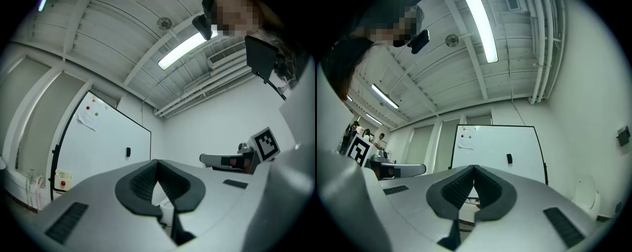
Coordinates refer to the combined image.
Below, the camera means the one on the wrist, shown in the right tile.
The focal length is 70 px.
<question>What's the distance to pixel (419, 101) from the camera position? I need it in feet.</question>
<answer>6.6 feet</answer>
<question>Which is further into the scene, the eraser seen at (509, 159) or pixel (439, 92)?</question>
<answer>pixel (439, 92)</answer>
<question>camera to pixel (530, 68) distance pls
I need it in feet.</question>
<answer>3.8 feet</answer>
<question>Give me the depth of pixel (485, 116). I need it in feet.</question>
<answer>7.0 feet</answer>
<question>distance from camera to pixel (442, 126)? I need it in feet.</question>
<answer>7.9 feet</answer>
<question>Depth to pixel (522, 70), please. I need it in feet.</question>
<answer>4.0 feet</answer>
<question>the depth at pixel (459, 84)? I need it in feet.</question>
<answer>5.4 feet</answer>
